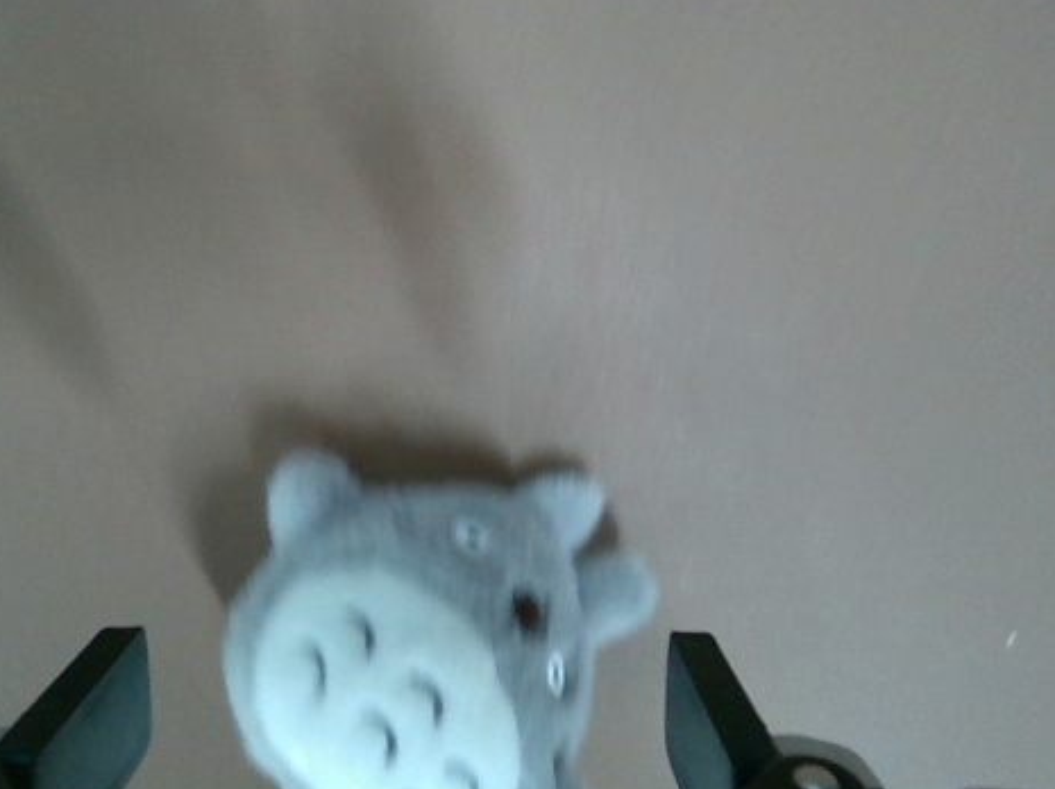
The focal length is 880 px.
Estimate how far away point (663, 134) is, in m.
0.206
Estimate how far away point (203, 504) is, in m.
0.229
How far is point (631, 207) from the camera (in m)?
0.212
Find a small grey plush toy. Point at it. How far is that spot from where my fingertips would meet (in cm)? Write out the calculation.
Where the fingertips would meet: at (407, 682), depth: about 16.4 cm
Small grey plush toy: at (418, 629), depth: about 19.3 cm
Ahead = object depth - fingertip depth = 19.3 - 16.4 = 2.9 cm
Right of the fingertips: about 0.1 cm
Down from the fingertips: about -0.1 cm
Distance = sqrt(ahead^2 + right^2 + down^2) = sqrt(2.9^2 + 0.1^2 + (-0.1)^2) = 2.9 cm
